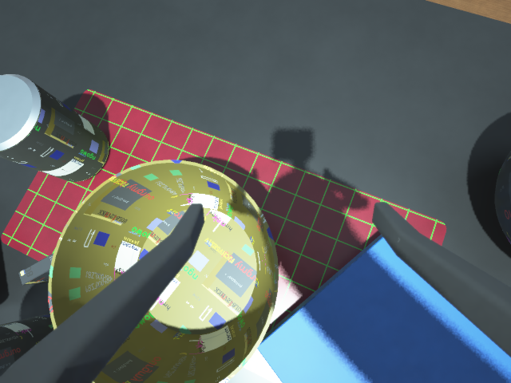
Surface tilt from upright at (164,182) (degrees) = 11 deg
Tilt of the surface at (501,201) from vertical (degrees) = 17 deg
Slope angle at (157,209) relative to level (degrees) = 68 deg
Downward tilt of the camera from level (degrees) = 76 deg
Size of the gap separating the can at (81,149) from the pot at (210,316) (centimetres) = 7.5 centimetres
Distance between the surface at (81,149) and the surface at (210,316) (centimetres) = 21.9 centimetres
